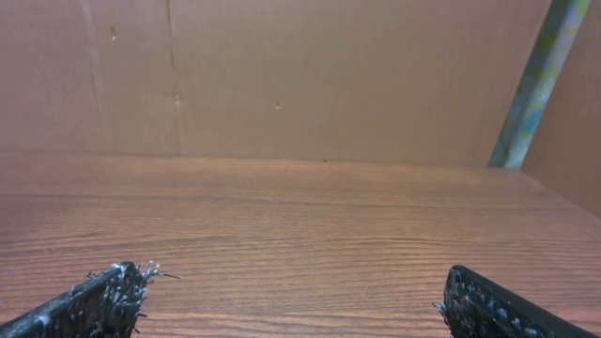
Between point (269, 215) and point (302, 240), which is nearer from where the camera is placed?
point (302, 240)

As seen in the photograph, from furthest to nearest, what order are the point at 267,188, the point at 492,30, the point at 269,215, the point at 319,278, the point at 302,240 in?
the point at 492,30 > the point at 267,188 > the point at 269,215 > the point at 302,240 > the point at 319,278

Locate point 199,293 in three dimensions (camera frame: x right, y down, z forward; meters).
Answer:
(-0.101, 0.130, 0.312)

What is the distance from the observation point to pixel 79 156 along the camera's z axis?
1.940 ft

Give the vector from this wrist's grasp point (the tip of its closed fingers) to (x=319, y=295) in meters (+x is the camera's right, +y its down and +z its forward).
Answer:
(0.023, 0.100, 0.225)

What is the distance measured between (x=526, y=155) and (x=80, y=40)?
2.954 feet

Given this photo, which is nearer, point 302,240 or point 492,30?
point 302,240

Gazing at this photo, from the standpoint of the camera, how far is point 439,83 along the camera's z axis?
589 mm

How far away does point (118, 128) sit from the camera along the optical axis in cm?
59.2

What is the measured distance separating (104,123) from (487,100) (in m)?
0.758

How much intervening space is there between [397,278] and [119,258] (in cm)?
32.1

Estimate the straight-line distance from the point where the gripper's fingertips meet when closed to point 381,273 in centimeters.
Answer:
29.1

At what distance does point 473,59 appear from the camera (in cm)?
57.3

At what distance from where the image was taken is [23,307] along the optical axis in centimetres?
28.6

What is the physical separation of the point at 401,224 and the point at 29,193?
1.847 feet

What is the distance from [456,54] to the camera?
568 millimetres

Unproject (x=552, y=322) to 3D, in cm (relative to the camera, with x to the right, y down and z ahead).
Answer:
(5.2, 3.2, 6.2)

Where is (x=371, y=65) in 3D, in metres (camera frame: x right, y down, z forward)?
(0.137, -0.191, 0.569)

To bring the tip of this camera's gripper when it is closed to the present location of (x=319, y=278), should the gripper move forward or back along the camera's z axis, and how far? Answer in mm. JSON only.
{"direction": "forward", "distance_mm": 247}

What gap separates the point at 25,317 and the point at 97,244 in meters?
0.368

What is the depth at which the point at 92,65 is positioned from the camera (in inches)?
21.39

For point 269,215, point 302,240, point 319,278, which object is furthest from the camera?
point 269,215

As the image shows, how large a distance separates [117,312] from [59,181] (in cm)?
54.1

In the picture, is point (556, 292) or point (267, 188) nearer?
point (556, 292)

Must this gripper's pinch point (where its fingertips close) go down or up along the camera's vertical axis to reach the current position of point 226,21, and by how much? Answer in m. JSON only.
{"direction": "up", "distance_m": 0.289}

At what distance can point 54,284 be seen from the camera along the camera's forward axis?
31.3 centimetres

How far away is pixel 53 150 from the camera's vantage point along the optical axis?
1.978ft
